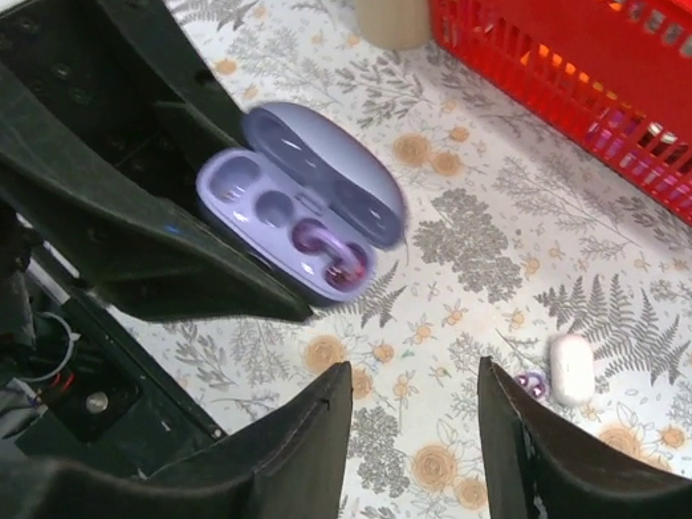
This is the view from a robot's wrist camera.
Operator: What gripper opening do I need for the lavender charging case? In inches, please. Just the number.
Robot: 2
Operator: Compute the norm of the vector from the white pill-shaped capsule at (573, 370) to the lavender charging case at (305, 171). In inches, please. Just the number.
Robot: 15
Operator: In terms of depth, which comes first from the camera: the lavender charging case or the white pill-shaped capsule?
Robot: lavender charging case
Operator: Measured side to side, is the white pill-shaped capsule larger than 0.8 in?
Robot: Yes.
